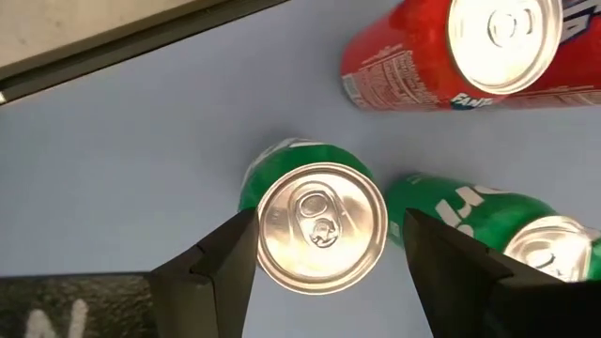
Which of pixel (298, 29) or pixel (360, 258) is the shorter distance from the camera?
pixel (360, 258)
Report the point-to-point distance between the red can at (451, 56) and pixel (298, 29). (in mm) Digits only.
122
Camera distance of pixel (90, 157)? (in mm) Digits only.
185
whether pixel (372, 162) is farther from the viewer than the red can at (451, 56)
yes
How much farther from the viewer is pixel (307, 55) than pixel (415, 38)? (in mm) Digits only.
83
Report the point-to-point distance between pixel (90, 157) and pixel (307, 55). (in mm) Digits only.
154
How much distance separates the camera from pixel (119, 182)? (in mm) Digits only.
192
